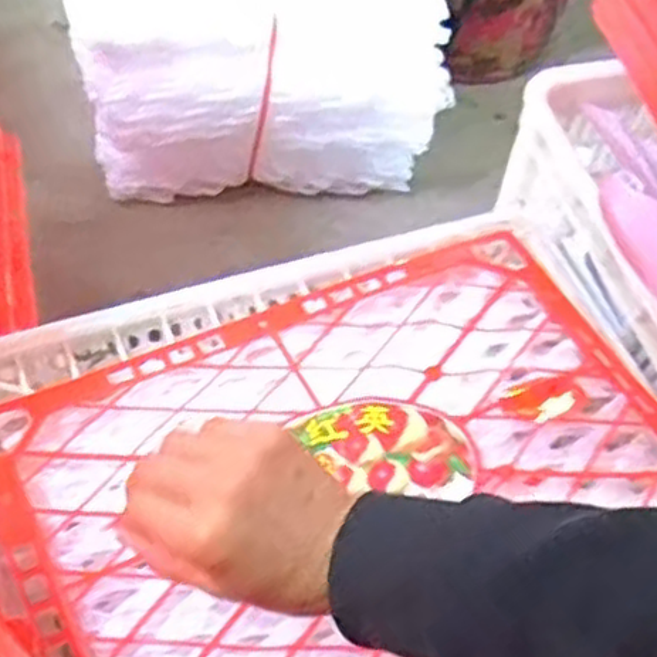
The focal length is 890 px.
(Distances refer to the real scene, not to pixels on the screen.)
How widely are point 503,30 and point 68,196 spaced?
578mm

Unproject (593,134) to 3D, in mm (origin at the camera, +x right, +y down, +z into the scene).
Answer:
(220, -160, 784)

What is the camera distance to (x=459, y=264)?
66.6 cm

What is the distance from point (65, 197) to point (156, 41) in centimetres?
25.2

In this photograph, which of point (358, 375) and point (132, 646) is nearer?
point (132, 646)

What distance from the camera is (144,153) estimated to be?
1.020 m

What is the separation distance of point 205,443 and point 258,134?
2.144ft

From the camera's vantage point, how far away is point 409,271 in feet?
2.176

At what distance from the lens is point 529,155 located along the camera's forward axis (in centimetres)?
77.0

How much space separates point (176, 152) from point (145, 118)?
69mm

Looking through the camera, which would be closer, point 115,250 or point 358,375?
point 358,375

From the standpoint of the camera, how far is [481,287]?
646 mm

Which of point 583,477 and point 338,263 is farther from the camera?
point 338,263

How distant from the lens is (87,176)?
1084mm

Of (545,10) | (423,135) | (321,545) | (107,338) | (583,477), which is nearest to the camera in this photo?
(321,545)

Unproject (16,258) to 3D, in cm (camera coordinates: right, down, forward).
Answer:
(-27.2, -6.0, 77.1)

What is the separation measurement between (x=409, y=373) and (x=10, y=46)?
100.0 cm

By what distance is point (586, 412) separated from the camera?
58.2 cm

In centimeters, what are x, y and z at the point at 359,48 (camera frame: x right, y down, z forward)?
(3.0, -28.1, 94.1)

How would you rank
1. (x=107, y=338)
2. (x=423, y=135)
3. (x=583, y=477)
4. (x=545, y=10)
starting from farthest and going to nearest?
(x=545, y=10) > (x=423, y=135) > (x=107, y=338) > (x=583, y=477)

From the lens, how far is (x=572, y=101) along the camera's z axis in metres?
0.776

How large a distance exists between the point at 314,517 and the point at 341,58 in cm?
65.1

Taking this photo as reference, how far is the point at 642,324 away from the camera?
2.096 ft
